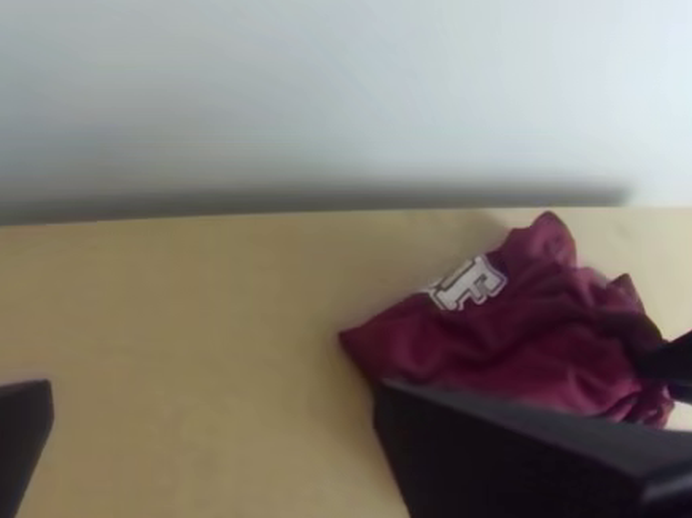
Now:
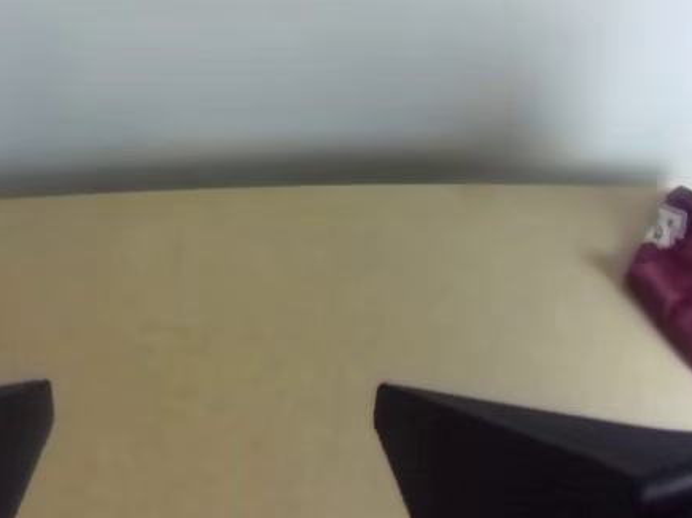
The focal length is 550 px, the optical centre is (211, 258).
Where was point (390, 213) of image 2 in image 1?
[346, 243]
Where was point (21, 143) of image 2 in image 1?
out of view
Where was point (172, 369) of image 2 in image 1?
[131, 394]
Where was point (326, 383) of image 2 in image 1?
[279, 408]
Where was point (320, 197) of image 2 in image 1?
[278, 228]
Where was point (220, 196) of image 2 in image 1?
[180, 227]
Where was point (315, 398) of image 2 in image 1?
[268, 421]
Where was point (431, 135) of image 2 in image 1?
[392, 164]
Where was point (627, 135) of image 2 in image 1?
[591, 159]
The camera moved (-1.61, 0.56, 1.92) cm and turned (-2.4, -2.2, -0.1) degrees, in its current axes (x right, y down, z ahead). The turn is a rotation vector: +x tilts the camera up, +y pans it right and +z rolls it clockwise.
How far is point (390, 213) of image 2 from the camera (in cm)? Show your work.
Same point in image 1: (346, 243)
Lens distortion: too large to triangulate
Estimated depth ≈ 47.2 cm
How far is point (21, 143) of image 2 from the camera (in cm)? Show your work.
Same point in image 1: out of view, so can't triangulate
Estimated depth ≈ 54.5 cm
